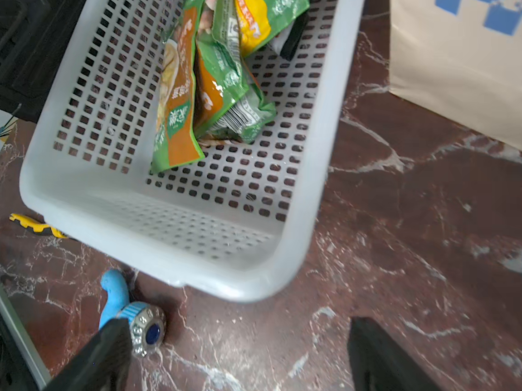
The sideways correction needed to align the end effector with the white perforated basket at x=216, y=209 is 2.2 cm to the left.
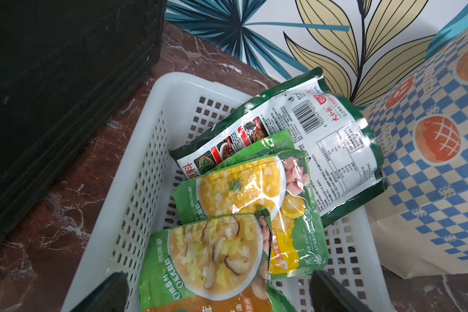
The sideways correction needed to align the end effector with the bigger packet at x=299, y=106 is 9.3 cm to the right.
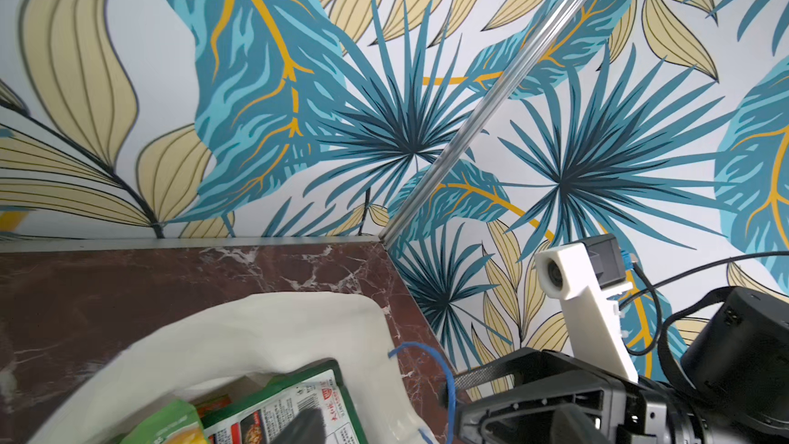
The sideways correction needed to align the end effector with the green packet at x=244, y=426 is 20.4 cm to the left.
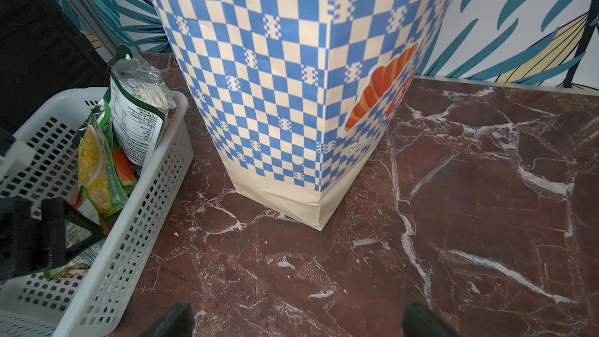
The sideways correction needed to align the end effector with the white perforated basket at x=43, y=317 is 35.3 cm to the left.
